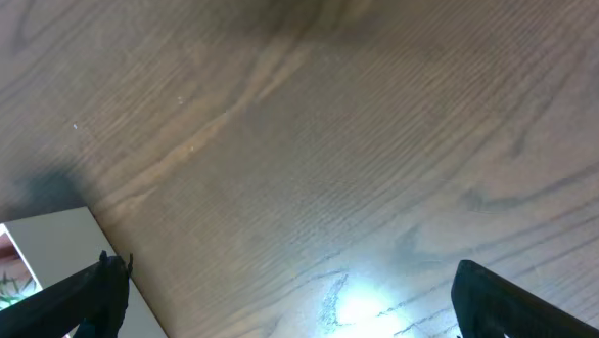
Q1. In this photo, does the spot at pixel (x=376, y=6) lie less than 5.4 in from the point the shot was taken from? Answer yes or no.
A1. No.

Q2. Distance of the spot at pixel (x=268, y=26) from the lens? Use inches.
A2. 12.4 in.

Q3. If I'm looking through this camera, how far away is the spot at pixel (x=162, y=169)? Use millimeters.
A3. 344 mm.

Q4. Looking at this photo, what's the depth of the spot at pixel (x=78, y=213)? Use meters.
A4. 0.349 m.

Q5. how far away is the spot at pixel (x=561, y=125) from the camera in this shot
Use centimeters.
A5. 27.2 cm.

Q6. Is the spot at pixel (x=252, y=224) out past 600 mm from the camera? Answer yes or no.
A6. No.

